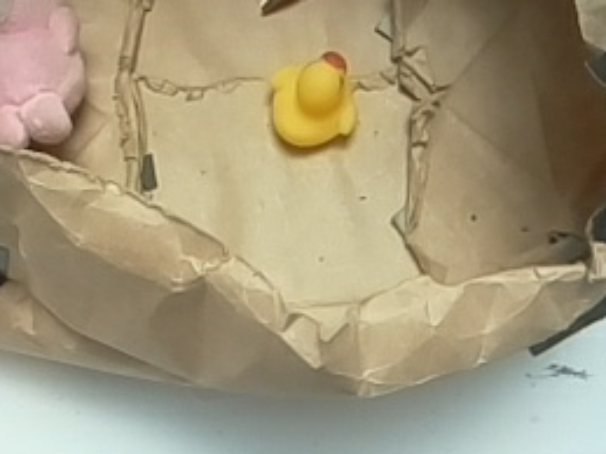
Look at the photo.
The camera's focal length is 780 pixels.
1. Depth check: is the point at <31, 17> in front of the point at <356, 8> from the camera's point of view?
Yes
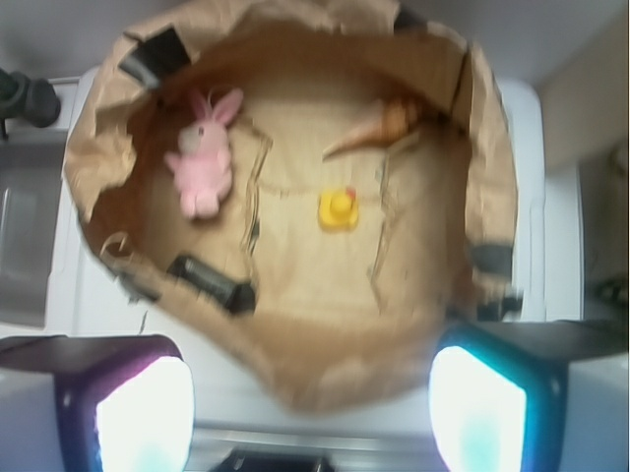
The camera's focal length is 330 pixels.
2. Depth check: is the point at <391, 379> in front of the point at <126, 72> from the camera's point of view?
Yes
